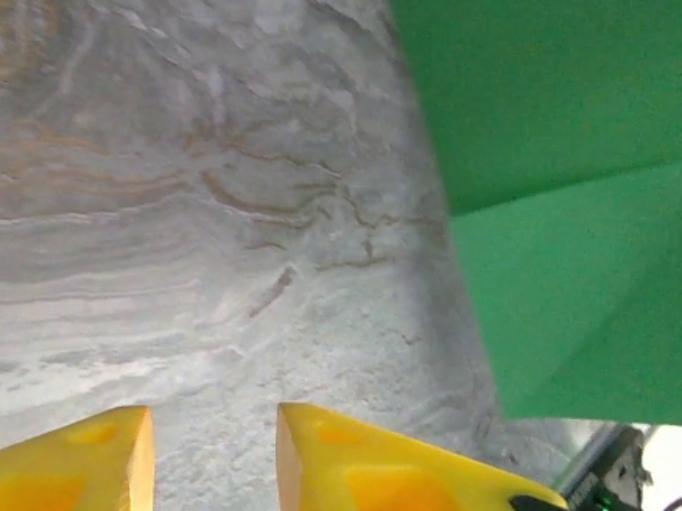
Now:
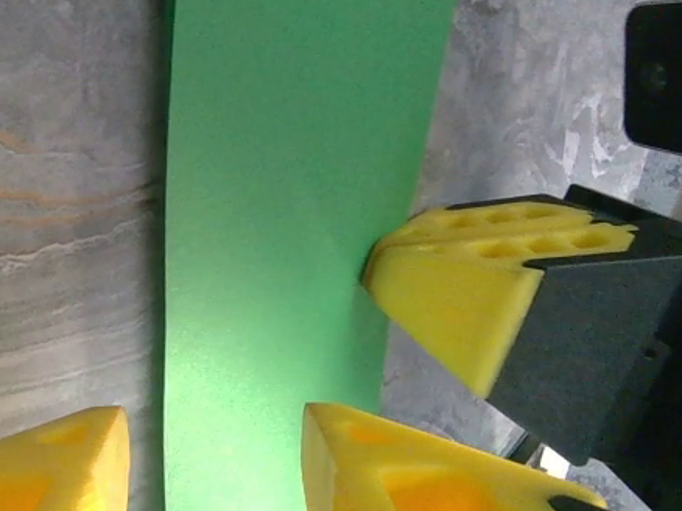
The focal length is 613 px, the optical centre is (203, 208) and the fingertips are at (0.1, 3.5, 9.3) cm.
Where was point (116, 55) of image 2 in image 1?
[148, 100]
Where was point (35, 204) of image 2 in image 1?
[113, 184]
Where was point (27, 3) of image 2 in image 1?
[97, 78]
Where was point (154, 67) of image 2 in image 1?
[172, 105]
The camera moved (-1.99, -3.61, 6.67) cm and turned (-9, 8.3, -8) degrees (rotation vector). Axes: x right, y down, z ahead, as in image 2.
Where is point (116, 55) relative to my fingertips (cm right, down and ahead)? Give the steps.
Same point in image 1: (148, 100)
Lens distortion: small
Without the rotation = (148, 100) rotated by (9, -8.3, 8) degrees = (76, -20)
Shift in y = -20 − 55 = -75 px
Pixels from centre = -20 − 208 = -228 px
Depth = (focal length × move down − pixels from centre × move ahead) / shift = (613 × (-3.61) − (-228) × 6.67) / (-75) = (-2212.93 − (-1520.76)) / (-75) = -692.17 / (-75) = 9.2 cm
Right of the camera = (x − centre x) × depth / focal length = (116 − 203) × 9.2 / 613 = -1.3 cm
Down from the camera = (y − centre y) × depth / focal length = (55 − 208) × 9.2 / 613 = -2.3 cm
From the fingertips = (right, down, depth) − fingertips = (-1.3, -2.3, 9.2) − (0.1, 3.5, 9.3) = (-1.4, -5.8, -0.1) cm
Between the fingers? no
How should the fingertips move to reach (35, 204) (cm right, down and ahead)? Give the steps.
Same point in image 1: (113, 184)
Lens distortion: small
Without the rotation = (113, 184) rotated by (9, -8.3, 8) degrees = (28, 64)
Shift in y = 64 − 204 = -140 px
Pixels from centre = 64 − 208 = -144 px
Depth = (focal length × move down − pixels from centre × move ahead) / shift = (613 × (-3.61) − (-144) × 6.67) / (-140) = (-2212.93 − (-960.48)) / (-140) = -1252.45 / (-140) = 8.9 cm
Right of the camera = (x − centre x) × depth / focal length = (35 − 203) × 8.9 / 613 = -2.4 cm
Down from the camera = (y − centre y) × depth / focal length = (204 − 208) × 8.9 / 613 = -0.1 cm
From the fingertips = (right, down, depth) − fingertips = (-2.4, -0.1, 8.9) − (0.1, 3.5, 9.3) = (-2.5, -3.6, -0.4) cm
Between the fingers? no
